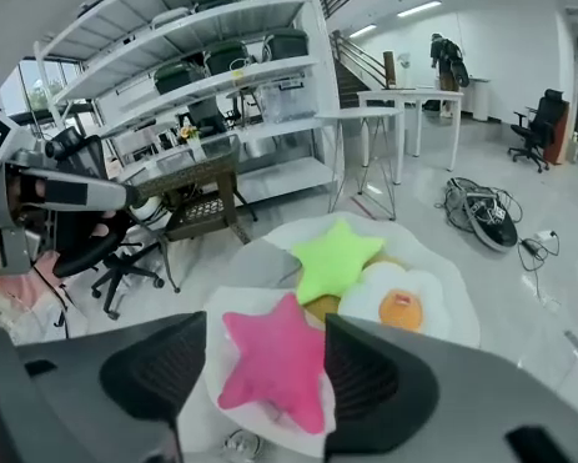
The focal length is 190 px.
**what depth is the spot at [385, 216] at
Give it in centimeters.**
126.2 centimeters

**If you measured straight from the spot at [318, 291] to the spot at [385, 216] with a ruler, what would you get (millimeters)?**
911 millimeters

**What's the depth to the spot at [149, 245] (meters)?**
1.226 meters

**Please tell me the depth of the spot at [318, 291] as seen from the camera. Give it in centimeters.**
61.9 centimeters

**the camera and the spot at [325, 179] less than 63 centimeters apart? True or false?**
false

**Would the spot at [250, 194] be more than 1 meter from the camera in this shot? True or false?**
true

